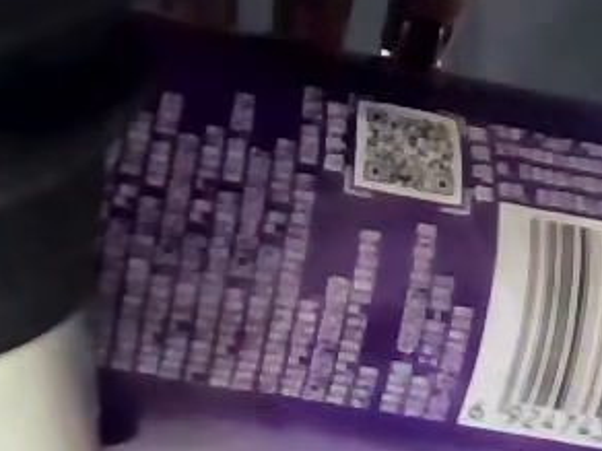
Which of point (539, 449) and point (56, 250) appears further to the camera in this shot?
point (539, 449)

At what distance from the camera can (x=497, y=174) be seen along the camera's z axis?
9.5 cm

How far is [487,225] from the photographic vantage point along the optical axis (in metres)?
0.092

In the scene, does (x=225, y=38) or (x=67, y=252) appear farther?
(x=225, y=38)

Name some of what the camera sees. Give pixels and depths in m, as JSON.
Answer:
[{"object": "purple can", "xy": [491, 314], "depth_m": 0.090}]

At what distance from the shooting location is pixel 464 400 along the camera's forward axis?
0.300 feet

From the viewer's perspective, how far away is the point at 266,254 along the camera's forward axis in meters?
0.085

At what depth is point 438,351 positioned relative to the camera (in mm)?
90

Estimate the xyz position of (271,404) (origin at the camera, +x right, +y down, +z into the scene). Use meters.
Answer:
(-0.004, 0.025, 0.087)

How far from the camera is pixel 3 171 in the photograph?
0.157 feet

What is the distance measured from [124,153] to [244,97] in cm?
2.0

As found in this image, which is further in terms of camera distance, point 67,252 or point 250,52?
point 250,52

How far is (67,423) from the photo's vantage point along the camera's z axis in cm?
6.8

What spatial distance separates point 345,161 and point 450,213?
0.016 meters

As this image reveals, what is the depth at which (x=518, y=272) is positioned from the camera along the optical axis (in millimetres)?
91

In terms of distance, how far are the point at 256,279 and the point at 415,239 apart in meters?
0.023

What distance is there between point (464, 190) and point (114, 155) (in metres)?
0.050

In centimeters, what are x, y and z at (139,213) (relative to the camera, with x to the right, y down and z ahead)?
(-2.2, -0.2, 8.2)
